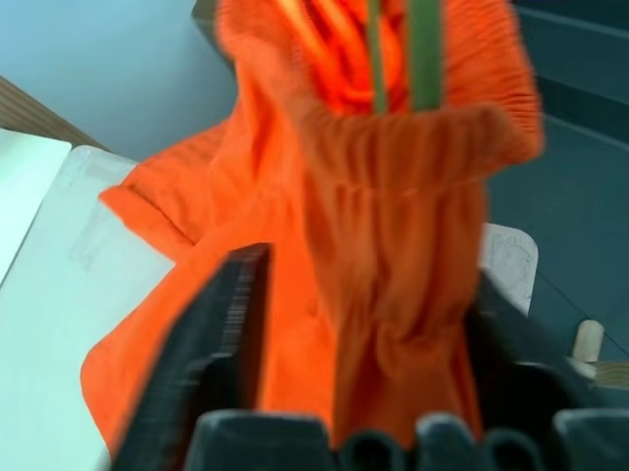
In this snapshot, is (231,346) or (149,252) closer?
(231,346)

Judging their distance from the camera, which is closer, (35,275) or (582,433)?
(582,433)

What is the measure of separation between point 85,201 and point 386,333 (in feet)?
1.248

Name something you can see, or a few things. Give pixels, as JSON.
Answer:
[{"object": "wire hanger", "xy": [427, 54]}]

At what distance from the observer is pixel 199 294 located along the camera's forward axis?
80 millimetres

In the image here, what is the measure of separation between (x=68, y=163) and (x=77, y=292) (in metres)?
0.152

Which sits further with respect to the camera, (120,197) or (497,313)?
(120,197)

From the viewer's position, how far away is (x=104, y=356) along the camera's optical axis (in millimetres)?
269

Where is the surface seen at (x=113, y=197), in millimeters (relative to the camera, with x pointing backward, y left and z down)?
(-338, 172, -32)

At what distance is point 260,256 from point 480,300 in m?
0.044

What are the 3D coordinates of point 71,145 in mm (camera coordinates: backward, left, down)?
(-413, 257, -96)

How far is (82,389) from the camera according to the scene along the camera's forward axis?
11.12 inches

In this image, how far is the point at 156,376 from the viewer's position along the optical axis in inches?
2.52

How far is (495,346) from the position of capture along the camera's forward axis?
6.6 centimetres

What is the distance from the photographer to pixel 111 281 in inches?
12.82

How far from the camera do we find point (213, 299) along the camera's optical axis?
0.244 feet

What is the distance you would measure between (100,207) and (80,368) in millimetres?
145

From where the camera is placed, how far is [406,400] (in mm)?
72
